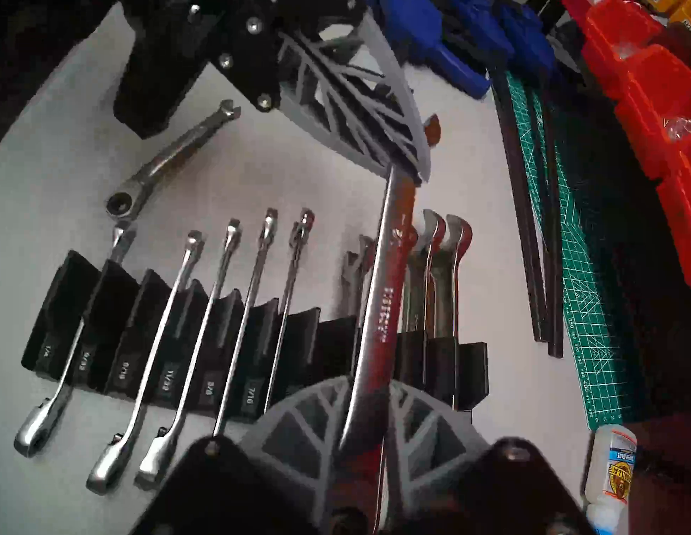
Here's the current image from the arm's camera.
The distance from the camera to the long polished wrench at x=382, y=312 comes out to 11.6 cm.
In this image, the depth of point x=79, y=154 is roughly 20.2 cm.
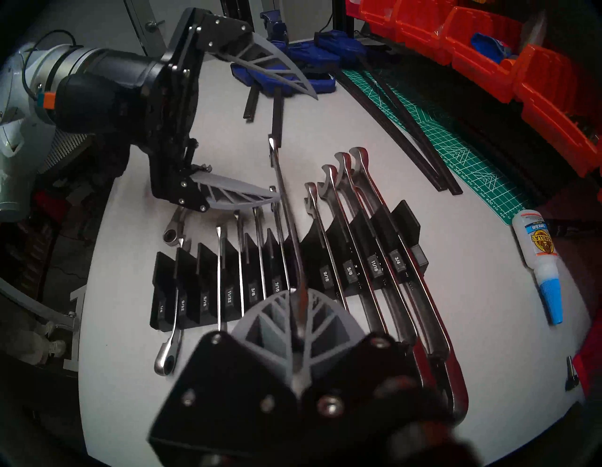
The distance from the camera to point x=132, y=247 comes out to 23.3 cm.
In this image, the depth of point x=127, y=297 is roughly 19.9 cm.
